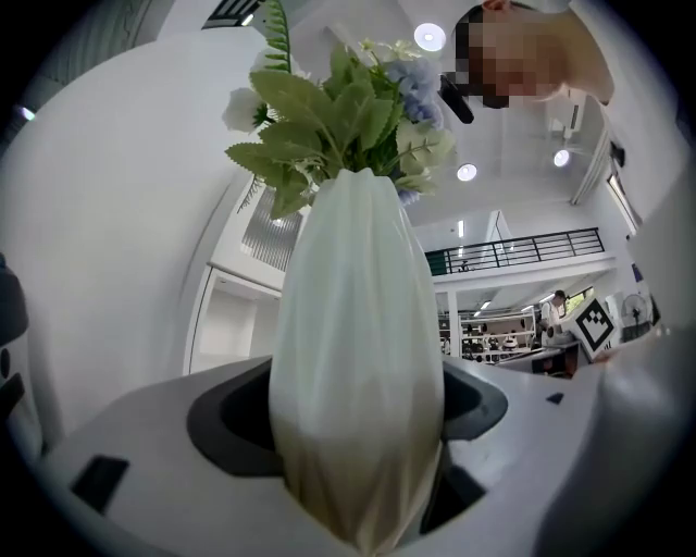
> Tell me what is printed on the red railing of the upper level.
The railing is black, not red, and no print is visible on it.
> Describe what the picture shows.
A fisheye view shows a pale fluted vase holding leaves and flowers between dark-padded gripper parts, with a person leaning in at the upper right and a balcony with a black railing behind.
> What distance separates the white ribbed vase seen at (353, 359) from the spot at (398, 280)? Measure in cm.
4.5 cm.
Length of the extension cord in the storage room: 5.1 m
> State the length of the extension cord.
5.1 m
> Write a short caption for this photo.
A pale vase of flowers stands close to the camera in a bright, white-walled interior.
